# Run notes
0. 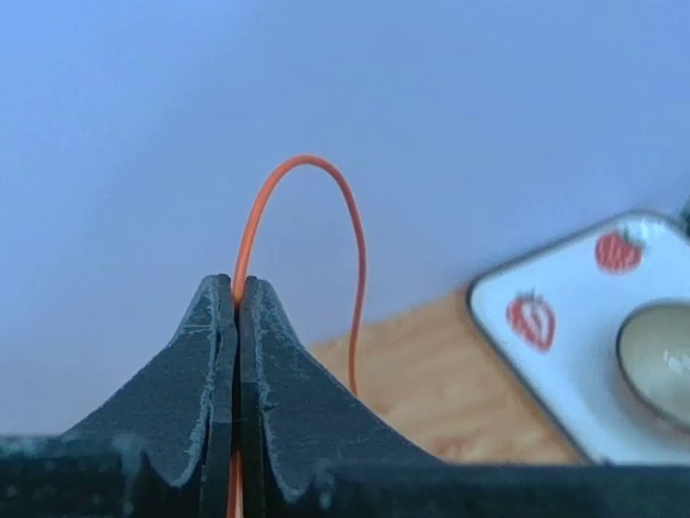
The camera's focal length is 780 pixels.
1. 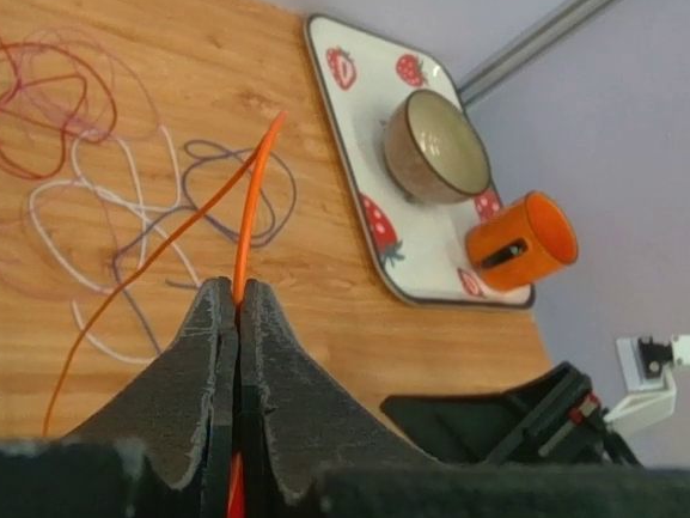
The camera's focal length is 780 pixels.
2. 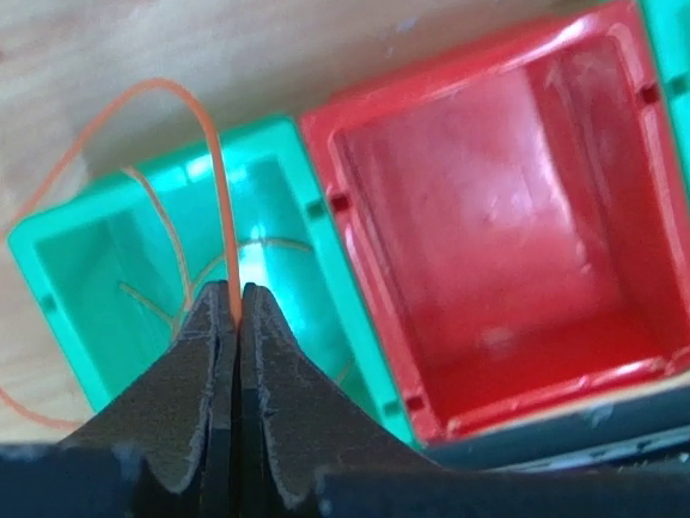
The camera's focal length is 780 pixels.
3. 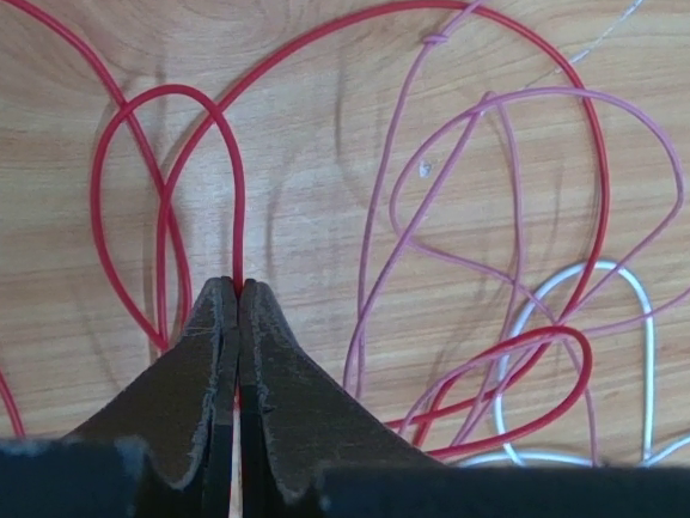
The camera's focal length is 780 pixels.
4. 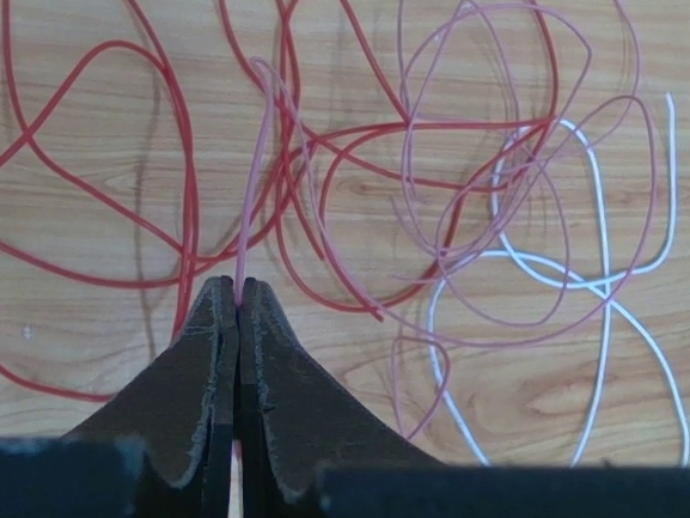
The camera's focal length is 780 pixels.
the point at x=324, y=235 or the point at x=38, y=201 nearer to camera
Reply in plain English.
The point at x=38, y=201 is in front.
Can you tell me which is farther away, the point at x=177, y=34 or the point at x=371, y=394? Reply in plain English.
That's the point at x=371, y=394.
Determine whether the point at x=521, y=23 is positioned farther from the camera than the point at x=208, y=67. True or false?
True
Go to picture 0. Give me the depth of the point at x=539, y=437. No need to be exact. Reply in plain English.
Roughly 72 cm.
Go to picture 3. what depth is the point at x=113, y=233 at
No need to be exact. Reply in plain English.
That's 16 cm.
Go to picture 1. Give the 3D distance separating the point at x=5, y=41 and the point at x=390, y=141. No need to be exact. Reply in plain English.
About 40 cm apart.
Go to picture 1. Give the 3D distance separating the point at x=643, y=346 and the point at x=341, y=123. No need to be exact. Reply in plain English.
40 cm
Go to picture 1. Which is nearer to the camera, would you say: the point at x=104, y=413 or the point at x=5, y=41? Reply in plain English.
I'd say the point at x=104, y=413.
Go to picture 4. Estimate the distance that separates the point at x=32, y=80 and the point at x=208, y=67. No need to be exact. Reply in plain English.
The distance is about 6 cm.
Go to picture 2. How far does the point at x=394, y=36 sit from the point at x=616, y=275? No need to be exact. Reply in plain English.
Roughly 15 cm in a straight line.
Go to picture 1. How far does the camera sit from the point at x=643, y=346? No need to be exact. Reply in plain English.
It's 52 cm away.
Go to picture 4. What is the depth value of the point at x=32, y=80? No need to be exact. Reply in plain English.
Roughly 23 cm from the viewpoint.
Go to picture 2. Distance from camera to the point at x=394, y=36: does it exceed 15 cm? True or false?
True
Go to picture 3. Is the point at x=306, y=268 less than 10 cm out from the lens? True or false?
False
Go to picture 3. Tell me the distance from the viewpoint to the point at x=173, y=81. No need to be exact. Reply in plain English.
16 cm from the camera.
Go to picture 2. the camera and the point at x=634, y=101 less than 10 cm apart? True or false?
False
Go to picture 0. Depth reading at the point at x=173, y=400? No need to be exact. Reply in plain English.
The depth is 9 cm.
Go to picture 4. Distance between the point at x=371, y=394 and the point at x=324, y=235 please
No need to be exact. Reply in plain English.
Straight line: 6 cm.
